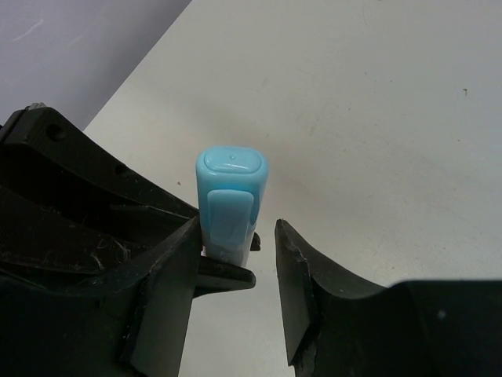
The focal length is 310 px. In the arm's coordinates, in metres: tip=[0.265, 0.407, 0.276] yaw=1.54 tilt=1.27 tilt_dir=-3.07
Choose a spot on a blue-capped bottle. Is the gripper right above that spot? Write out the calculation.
Blue-capped bottle: at (232, 173)
Where the gripper would land: (238, 227)
Offset right in the picture ≈ 0.017 m
Offset up in the picture ≈ 0.005 m
Picture right, in the arm's axes = (cos(yaw), sin(yaw)) = (cos(1.54), sin(1.54)) = (0.031, 1.000)
Picture up, in the arm's axes = (-sin(yaw), cos(yaw)) = (-1.000, 0.031)
Move = offset right × picture right + offset up × picture up = 0.017 × (0.031, 1.000) + 0.005 × (-1.000, 0.031) = (-0.004, 0.017) m
Target = tip + move = (0.265, 0.407) + (-0.004, 0.017) = (0.261, 0.424) m
Distance to move = √((-0.004)² + 0.017²) = 0.017 m
Lined up (within 0.02 m)? 0.017 < 0.02, so yes
